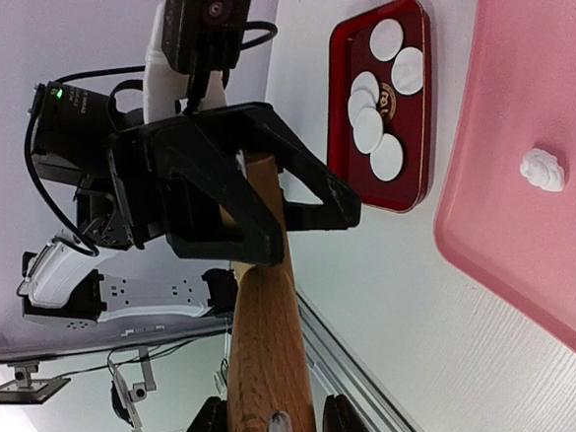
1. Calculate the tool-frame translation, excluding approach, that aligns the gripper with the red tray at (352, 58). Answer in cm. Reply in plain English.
To center the red tray at (352, 58) on the tool axis, the gripper moves 9.2 cm right and 12.1 cm up.
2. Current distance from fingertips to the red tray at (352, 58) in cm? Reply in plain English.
The distance from the fingertips to the red tray at (352, 58) is 43.8 cm.
